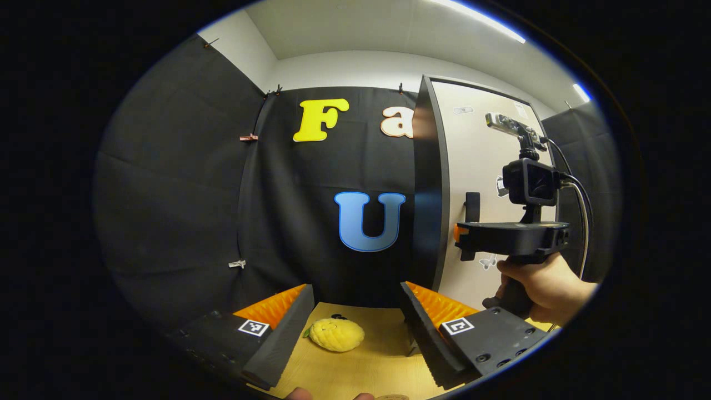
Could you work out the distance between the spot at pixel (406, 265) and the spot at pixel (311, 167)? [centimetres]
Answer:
66.6 centimetres.
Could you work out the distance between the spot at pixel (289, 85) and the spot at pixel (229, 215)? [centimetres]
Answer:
97.8 centimetres.
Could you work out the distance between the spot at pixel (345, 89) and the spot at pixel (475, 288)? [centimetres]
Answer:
116.3 centimetres.
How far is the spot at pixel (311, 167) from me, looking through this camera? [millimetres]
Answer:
793 millimetres.
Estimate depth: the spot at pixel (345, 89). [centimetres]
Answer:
84.6 centimetres.
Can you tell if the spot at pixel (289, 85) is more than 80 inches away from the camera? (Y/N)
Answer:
N.
